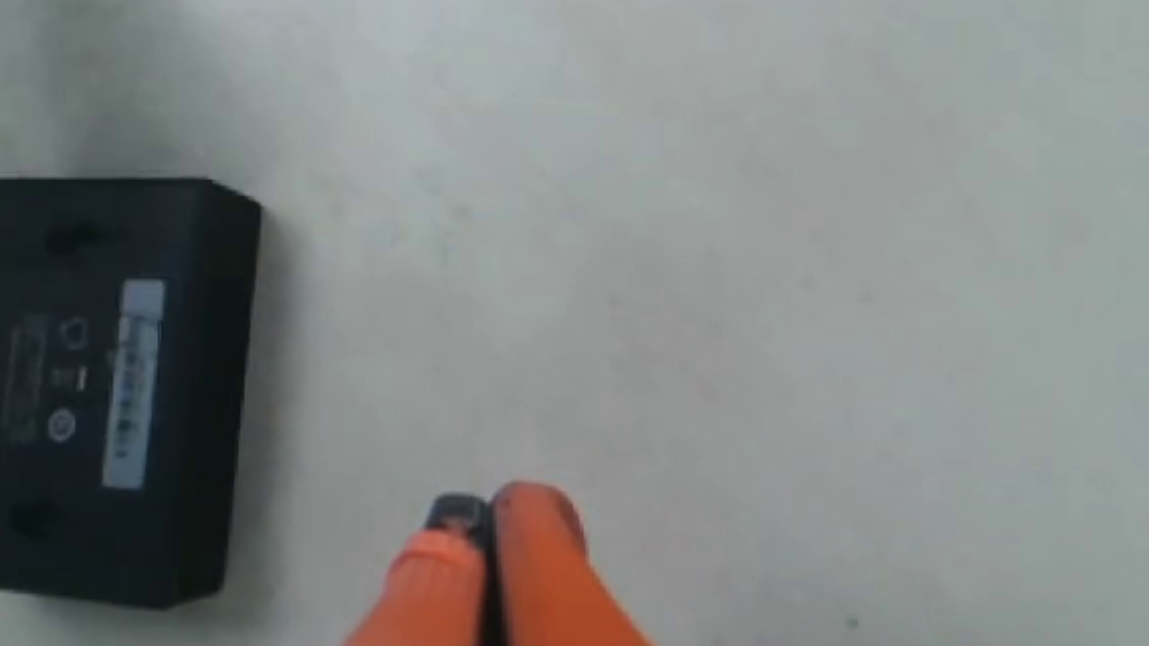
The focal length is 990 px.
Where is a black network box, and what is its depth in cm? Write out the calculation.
Location: (95, 386)
Opposite edges: (75, 598), (128, 177)
Apparent size = sqrt((128 - 75)**2 + (598 - 177)**2) = 424 px
Real size ~ 8.2 cm
Distance from the camera = focal length * real size / apparent size = 990 * 8.2 / 424 = 19.1 cm
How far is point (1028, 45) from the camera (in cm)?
18.6
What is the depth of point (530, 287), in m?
0.199
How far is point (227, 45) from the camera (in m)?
0.226
